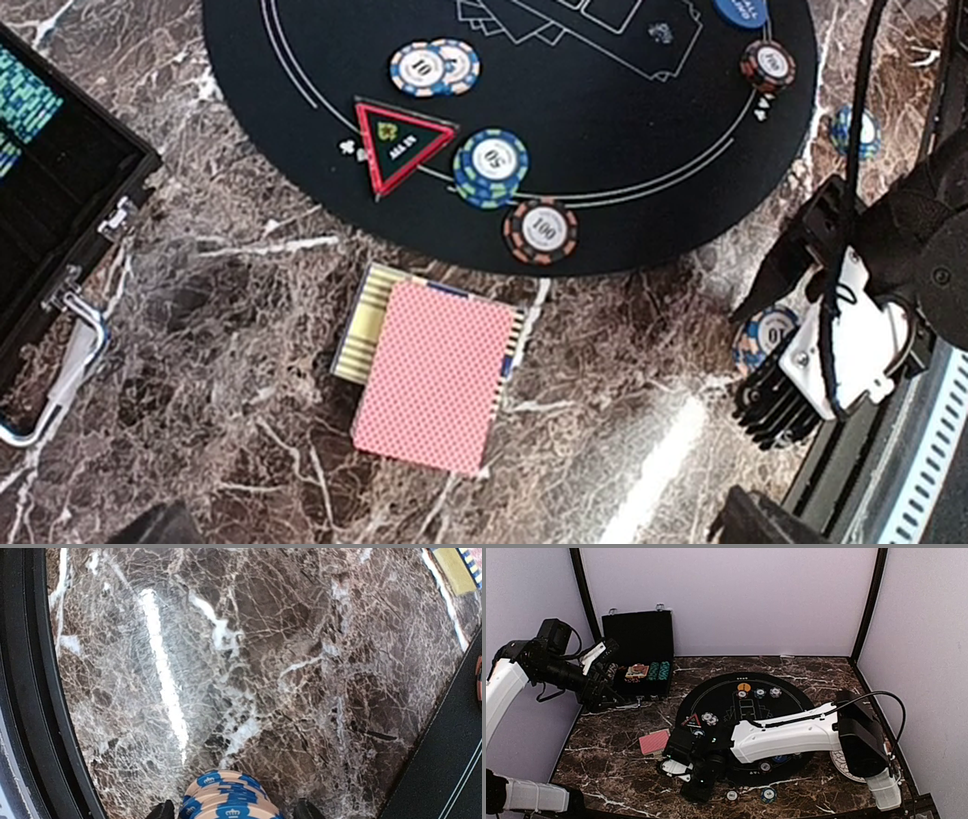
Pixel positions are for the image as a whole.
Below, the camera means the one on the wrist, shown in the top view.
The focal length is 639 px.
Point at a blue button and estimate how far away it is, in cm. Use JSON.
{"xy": [740, 3], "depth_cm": 44.9}
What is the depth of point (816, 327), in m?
0.236
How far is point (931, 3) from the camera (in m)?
0.489
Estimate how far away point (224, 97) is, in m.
0.399
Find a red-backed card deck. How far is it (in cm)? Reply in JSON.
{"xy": [437, 372], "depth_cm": 31.3}
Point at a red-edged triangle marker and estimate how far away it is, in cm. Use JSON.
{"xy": [402, 142], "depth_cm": 38.9}
